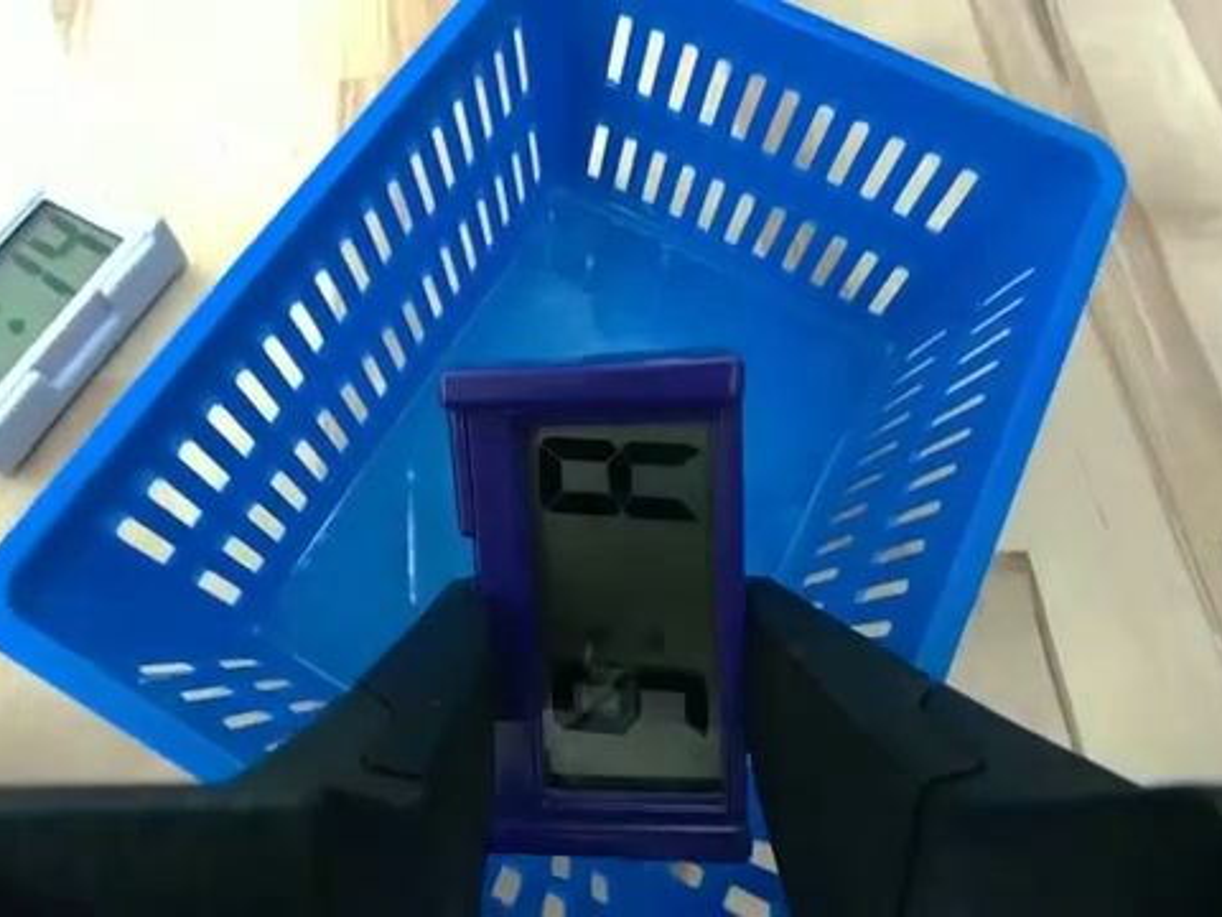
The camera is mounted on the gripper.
Can you tell whether the small purple clock at (617, 612) is broader than 4.5 centimetres?
=> no
What distance separates the blue basket from the camera?
=> It's roughly 15.3 centimetres from the lens.
how far away is the small grey clock at (29, 317) from the camera in this shot
=> Looks like 16.8 centimetres.
